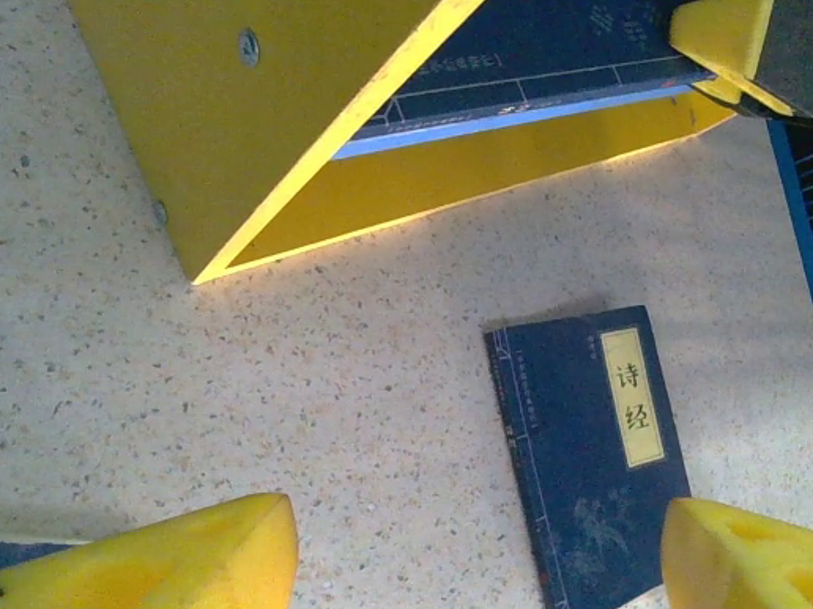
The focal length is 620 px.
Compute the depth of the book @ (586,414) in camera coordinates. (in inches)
About 15.8 in.

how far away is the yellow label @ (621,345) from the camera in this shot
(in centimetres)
About 42.4 cm.

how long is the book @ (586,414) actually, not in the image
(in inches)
About 7.2 in.

